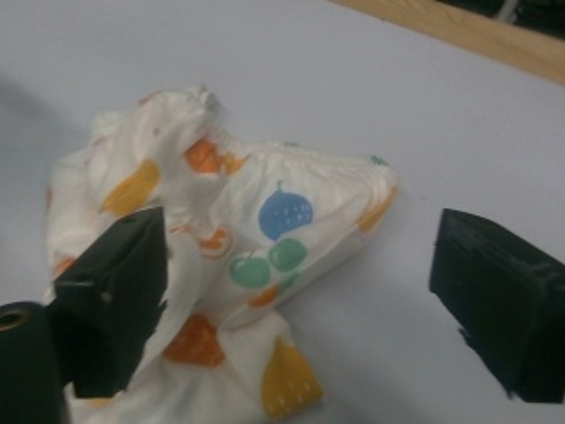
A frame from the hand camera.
Q1. Distance to the cloth seen at (258, 230) exceeds distance to pixel (69, 304) by how much (millimeters)?
A1. 126mm.

Q2. does the camera sit more than 100mm from pixel (129, 99)
A2. Yes.

Q3. Hey, which is nearer the camera, pixel (2, 186) or pixel (96, 105)?
A3. Pixel (2, 186).

Q4. What is the depth value of pixel (112, 154) (millimeters)?
A4. 169mm.

Q5. Which of pixel (406, 161) and pixel (136, 313) is the camera farther from?
A5. Pixel (406, 161).

Q6. Give me the direct distance from the cloth seen at (258, 230) to pixel (129, 99). I need it in millimeters.
A6. 138mm.

